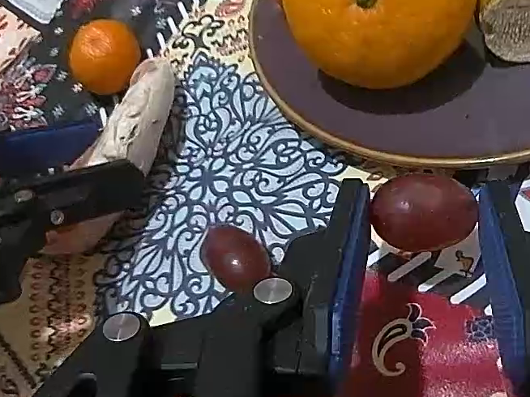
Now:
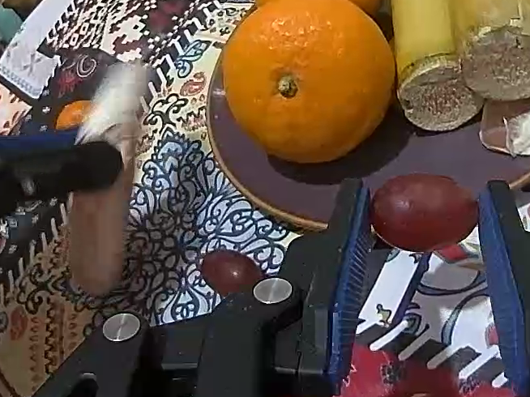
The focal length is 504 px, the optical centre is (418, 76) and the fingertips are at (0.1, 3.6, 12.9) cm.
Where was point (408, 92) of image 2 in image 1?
[494, 15]
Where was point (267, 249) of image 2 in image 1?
[319, 184]
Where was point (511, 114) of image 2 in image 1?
out of view
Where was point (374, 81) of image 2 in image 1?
out of view
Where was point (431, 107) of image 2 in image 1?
[513, 34]
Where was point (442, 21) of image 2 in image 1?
out of view
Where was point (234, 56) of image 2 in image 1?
out of view
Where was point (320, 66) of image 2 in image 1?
out of view
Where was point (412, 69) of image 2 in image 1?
out of view
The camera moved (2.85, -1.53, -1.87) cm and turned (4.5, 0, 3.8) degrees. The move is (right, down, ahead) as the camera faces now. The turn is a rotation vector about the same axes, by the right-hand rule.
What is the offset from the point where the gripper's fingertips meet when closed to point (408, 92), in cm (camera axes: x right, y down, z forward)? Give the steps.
In image 1: (494, 15)
Lens distortion: small
With the camera's turn undone = (494, 15) rotated by (-4.5, 0, -3.8) degrees = (491, 50)
Parallax in x = 491 − 408 = 83 px
Pixels from centre = 491 − 418 = 73 px
Depth = (focal length × move right − pixels from centre × move ahead) / parallax = (504 × 2.85 − 73 × (-1.87)) / 83 = (1436.4 − (-136.51)) / 83 = 1572.91 / 83 = 19.0 cm
Right of the camera = (x − centre x) × depth / focal length = (408 − 418) × 19.0 / 504 = -0.4 cm
Down from the camera = (y − centre y) × depth / focal length = (92 − 76) × 19.0 / 504 = 0.6 cm
Offset = (right, down, depth) − fingertips = (-0.4, 0.6, 19.0) − (0.1, 3.6, 12.9) = (-0.5, -3.0, 6.1) cm
Between the fingers? no
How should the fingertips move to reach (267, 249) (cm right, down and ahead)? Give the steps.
In image 1: (319, 184)
Lens distortion: too large to triangulate
Estimated depth ≈ 18.3 cm
Right of the camera ≈ -5.9 cm
Down from the camera ≈ 6.8 cm
Offset = (right, down, depth) − fingertips = (-5.9, 6.8, 18.3) − (0.1, 3.6, 12.9) = (-6.0, 3.2, 5.4) cm
Between the fingers? no
